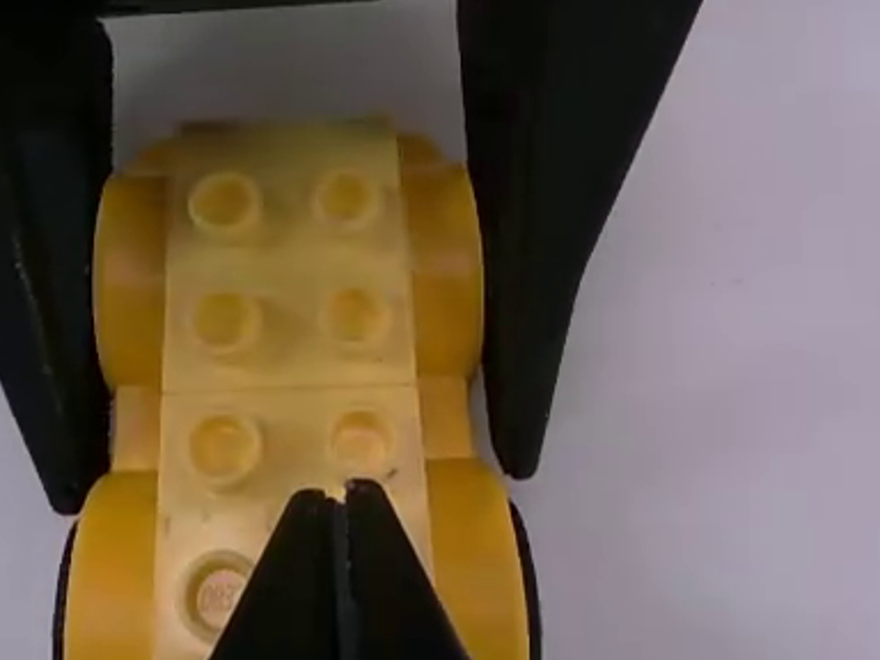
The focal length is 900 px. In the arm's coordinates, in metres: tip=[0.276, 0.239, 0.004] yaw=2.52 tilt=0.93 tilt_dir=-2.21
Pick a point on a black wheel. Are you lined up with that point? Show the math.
Black wheel: at (523, 541)
Where the gripper would land if it went straight down: (332, 576)
Error right in the image ≈ 0.024 m
Error up in the image ≈ 0.001 m
Image right, in the arm's axes = (cos(yaw), sin(yaw)) = (cos(2.52), sin(2.52)) = (-0.813, 0.582)
Image up, in the arm's axes = (-sin(yaw), cos(yaw)) = (-0.582, -0.813)
Move = error right × image right + error up × image up = 0.024 × (-0.813, 0.582) + 0.001 × (-0.582, -0.813) = (-0.020, 0.013) m
Goal = tip + move = (0.276, 0.239) + (-0.020, 0.013) = (0.256, 0.252) m
Length of the move = √((-0.020)² + 0.013²) = 0.024 m
Lined up (within 0.02 m)? 0.024 ≥ 0.02, so no
